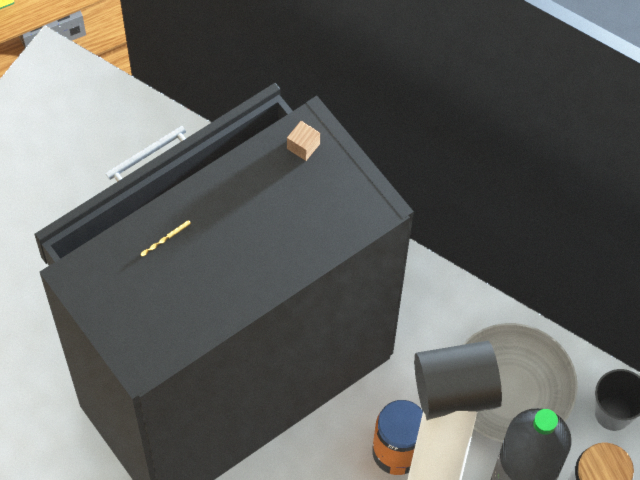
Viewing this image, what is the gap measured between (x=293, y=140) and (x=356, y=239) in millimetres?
150

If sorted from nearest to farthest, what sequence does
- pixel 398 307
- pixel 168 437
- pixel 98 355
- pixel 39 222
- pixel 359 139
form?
pixel 98 355, pixel 168 437, pixel 398 307, pixel 39 222, pixel 359 139

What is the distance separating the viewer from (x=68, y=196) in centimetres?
286.6

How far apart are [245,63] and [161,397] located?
1.038 m

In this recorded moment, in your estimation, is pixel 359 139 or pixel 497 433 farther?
pixel 359 139

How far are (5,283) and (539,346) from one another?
32.12 inches

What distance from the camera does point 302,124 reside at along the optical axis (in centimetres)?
233.2

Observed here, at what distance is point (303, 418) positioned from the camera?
2.719 metres

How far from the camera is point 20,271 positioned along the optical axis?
9.223 feet

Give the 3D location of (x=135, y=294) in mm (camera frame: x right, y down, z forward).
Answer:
(-227, 67, 2263)

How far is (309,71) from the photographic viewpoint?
120.02 inches

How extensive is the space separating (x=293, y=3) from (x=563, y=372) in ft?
2.350

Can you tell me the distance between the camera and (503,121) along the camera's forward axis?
2809 millimetres

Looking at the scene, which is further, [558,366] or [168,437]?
[558,366]

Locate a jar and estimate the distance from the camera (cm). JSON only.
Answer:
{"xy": [396, 436], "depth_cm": 256.8}

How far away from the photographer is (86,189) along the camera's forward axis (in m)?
2.872

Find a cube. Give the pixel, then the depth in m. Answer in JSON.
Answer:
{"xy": [303, 140], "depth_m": 2.322}

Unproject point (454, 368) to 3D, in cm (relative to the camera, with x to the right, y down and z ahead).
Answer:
(15.1, 14.4, 206.1)

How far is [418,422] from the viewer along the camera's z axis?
2.578 metres
